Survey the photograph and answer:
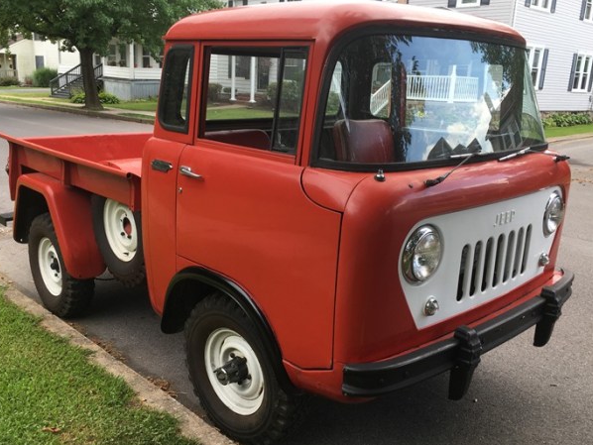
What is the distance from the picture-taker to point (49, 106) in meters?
27.7

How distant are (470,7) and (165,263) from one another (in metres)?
22.2

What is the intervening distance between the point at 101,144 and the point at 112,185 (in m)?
1.81

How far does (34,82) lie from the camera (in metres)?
47.1

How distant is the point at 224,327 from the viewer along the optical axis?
3090 millimetres

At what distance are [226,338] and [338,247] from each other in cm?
106

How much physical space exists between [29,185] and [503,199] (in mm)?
3526

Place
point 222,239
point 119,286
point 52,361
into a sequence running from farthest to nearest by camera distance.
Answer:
point 119,286 → point 52,361 → point 222,239

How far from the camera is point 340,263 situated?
8.03ft

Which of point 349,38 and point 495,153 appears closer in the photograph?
point 349,38

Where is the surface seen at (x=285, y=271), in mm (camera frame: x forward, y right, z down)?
(2688, -51, 217)

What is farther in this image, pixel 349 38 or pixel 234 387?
pixel 234 387

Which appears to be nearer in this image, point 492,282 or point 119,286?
point 492,282

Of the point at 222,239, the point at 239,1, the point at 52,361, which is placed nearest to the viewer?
the point at 222,239

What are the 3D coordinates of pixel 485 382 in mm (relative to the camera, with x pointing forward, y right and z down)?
(3968, 1253, 1059)

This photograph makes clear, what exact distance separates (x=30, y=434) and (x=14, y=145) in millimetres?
2812

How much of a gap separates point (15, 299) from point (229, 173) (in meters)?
2.75

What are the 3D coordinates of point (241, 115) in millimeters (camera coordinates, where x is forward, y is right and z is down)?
(3563, -323, -629)

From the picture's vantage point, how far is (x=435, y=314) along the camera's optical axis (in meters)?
2.75

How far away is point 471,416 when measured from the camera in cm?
356

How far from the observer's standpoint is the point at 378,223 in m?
2.38

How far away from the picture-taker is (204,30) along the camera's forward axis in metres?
3.19

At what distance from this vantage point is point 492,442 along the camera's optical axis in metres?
3.30
